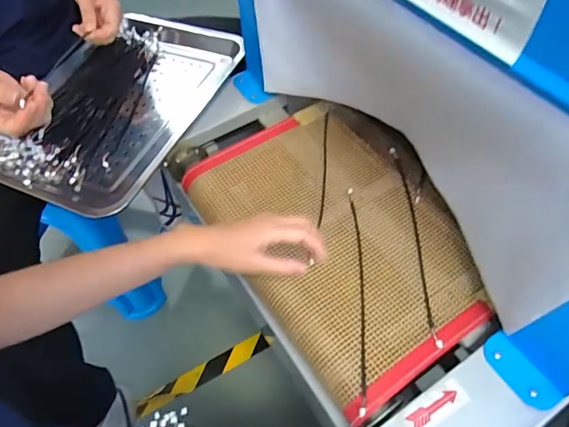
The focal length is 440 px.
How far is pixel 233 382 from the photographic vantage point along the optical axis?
1.012 m

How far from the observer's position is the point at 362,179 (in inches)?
24.08

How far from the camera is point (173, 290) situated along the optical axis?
3.853 feet

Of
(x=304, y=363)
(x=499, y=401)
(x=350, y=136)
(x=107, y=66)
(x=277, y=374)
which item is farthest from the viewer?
(x=277, y=374)

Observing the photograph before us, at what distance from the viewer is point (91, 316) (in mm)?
1116

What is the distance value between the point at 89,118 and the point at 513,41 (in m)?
0.582

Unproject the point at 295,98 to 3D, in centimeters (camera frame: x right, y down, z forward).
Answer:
(1.6, -17.6, 66.6)

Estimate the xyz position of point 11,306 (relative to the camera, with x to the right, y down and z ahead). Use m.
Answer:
(-0.247, 0.084, 0.395)

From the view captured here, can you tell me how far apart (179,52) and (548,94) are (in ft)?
2.040

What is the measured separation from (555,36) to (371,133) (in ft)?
1.221

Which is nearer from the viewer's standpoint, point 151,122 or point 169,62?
point 151,122

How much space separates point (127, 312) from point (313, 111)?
2.410 feet

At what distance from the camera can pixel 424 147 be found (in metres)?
0.555

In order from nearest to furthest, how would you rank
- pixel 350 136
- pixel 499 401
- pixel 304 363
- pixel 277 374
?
pixel 499 401 → pixel 304 363 → pixel 350 136 → pixel 277 374

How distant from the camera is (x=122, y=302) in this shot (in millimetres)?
1089

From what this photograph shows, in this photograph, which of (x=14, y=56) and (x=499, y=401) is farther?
(x=14, y=56)

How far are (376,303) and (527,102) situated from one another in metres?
0.273

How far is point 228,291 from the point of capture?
117.8cm

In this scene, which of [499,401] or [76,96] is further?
[76,96]

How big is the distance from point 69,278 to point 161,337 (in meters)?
0.773

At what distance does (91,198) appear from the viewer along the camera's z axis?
58.5 cm

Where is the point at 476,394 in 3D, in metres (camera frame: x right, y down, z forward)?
(0.189, 0.178, 0.429)

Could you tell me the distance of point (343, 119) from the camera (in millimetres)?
654
